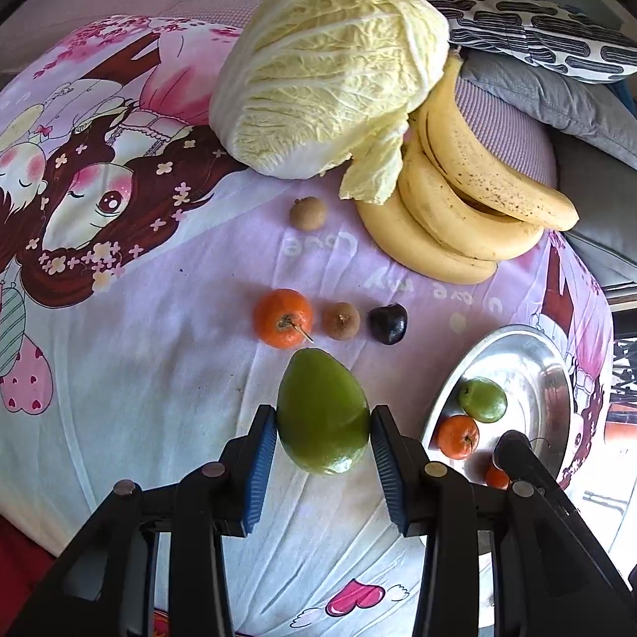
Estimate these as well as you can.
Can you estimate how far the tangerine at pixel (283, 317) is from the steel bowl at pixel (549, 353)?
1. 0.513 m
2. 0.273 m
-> 2
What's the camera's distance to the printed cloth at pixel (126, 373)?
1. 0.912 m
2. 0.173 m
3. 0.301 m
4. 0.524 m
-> 2
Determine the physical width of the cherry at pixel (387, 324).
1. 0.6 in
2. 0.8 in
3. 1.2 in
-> 3
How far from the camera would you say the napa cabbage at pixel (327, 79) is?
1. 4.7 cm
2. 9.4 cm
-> 2
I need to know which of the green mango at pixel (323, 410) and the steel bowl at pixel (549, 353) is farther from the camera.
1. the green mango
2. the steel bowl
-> 2
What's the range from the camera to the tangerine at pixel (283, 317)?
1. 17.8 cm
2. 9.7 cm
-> 1
